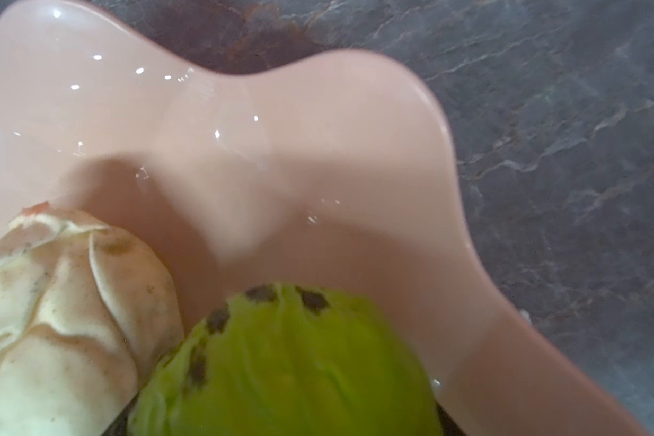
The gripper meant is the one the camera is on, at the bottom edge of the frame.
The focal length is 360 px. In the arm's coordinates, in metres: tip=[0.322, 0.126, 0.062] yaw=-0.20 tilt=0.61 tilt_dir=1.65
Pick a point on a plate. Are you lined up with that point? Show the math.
Plate: pixel (103, 110)
Where the gripper would land if it went straight down: (295, 358)
Offset right in the picture ≈ -0.054 m
Offset up in the picture ≈ 0.082 m
Picture right, in the arm's axes = (cos(yaw), sin(yaw)) = (cos(-0.20), sin(-0.20)) = (0.980, -0.199)
Picture up, in the arm's axes = (-sin(yaw), cos(yaw)) = (0.199, 0.980)
Move = offset right × picture right + offset up × picture up = -0.054 × (0.980, -0.199) + 0.082 × (0.199, 0.980) = (-0.037, 0.091) m
Goal = tip + move = (0.322, 0.126) + (-0.037, 0.091) = (0.285, 0.217) m
Distance to move = √((-0.037)² + 0.091²) = 0.098 m
Lined up (within 0.02 m)? 0.098 ≥ 0.02, so no
